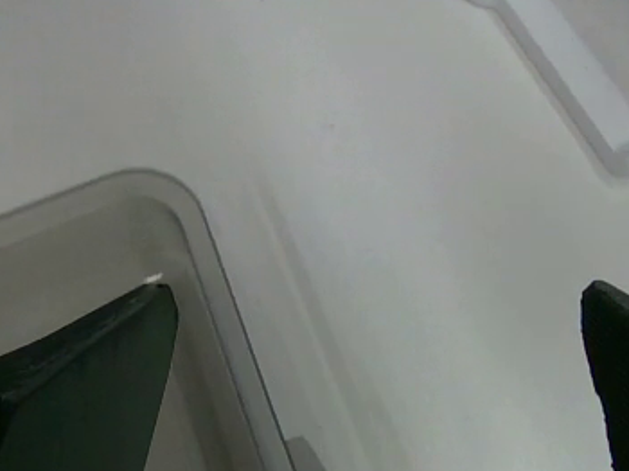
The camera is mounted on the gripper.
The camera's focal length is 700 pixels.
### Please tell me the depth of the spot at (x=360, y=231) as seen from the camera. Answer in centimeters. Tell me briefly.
About 45.0 centimetres.

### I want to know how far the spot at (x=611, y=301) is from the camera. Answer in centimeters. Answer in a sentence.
I'd say 13.0 centimetres.

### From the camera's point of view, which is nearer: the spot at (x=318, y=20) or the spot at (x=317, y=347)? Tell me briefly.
Closer: the spot at (x=317, y=347)

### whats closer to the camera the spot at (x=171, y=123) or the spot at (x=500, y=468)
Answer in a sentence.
The spot at (x=500, y=468) is nearer the lens.

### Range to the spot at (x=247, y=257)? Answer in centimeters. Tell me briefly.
Close to 45.4 centimetres.

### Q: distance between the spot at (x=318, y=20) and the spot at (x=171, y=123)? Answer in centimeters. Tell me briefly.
Around 12.9 centimetres.

